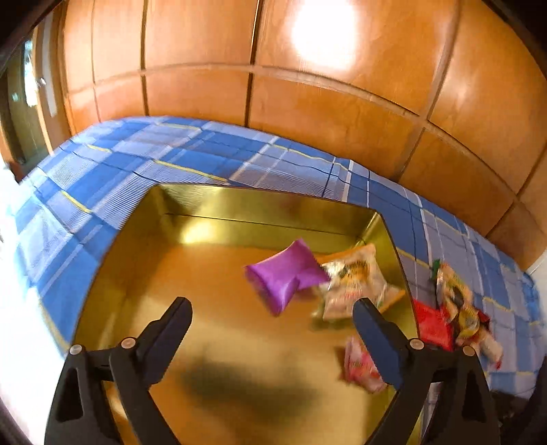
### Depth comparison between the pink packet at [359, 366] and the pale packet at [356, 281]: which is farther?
pale packet

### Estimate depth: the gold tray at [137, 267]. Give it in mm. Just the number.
198

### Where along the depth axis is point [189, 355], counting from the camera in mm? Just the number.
155

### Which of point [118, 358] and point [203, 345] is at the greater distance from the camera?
point [203, 345]

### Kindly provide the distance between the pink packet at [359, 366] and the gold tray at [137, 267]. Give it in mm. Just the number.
244

